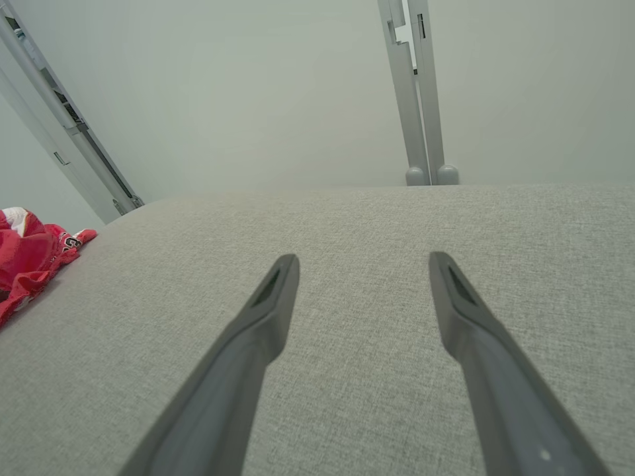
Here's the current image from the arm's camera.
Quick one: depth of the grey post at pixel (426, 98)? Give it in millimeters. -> 571mm.
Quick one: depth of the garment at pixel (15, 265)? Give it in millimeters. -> 415mm.
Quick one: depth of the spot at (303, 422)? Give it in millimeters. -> 162mm.
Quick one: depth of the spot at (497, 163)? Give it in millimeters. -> 574mm.
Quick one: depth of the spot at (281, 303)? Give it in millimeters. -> 90mm.
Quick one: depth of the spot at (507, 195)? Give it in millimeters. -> 274mm.
